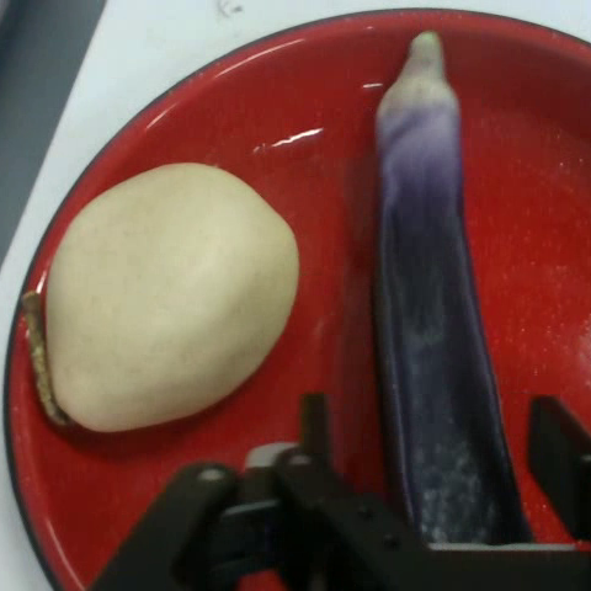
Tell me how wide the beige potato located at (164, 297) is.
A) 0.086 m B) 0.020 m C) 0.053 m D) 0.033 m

A)

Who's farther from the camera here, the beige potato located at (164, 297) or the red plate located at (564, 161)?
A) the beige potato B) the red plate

B)

